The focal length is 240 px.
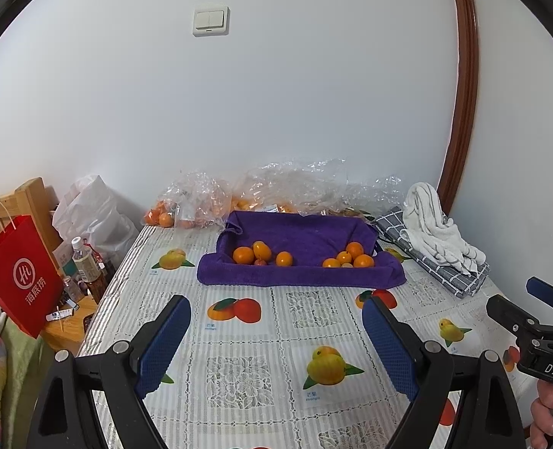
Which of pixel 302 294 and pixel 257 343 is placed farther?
pixel 302 294

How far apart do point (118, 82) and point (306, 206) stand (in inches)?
25.21

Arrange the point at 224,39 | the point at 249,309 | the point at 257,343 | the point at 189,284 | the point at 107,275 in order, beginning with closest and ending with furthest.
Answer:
the point at 257,343 < the point at 249,309 < the point at 189,284 < the point at 224,39 < the point at 107,275

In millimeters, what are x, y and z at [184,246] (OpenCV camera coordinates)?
(-198, 45, 479)

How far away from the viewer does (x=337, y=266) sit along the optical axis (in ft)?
1.388

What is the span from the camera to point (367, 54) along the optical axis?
48.9 centimetres

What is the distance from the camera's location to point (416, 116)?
23.09 inches

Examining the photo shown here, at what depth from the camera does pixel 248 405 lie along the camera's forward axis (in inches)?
8.30

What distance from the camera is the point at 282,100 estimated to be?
0.549 meters

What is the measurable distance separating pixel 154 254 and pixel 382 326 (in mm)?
464

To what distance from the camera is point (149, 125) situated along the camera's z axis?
53.7cm

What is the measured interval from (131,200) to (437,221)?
0.858 metres

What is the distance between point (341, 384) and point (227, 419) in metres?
0.147

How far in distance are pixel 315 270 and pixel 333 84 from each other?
18.94 inches

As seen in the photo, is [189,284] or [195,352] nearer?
[195,352]

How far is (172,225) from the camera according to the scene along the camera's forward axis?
1.761ft

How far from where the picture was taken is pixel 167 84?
1.604 feet

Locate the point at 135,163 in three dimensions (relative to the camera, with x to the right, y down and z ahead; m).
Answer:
(-0.413, -0.181, 0.582)

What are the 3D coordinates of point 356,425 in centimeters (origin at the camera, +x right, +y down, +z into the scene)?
(9.3, 23.2, 18.5)

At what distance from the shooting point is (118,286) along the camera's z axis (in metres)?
0.351

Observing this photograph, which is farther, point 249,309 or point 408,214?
point 408,214

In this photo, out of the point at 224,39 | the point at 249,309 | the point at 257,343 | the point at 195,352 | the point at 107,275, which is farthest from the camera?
the point at 107,275

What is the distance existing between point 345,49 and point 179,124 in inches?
19.34
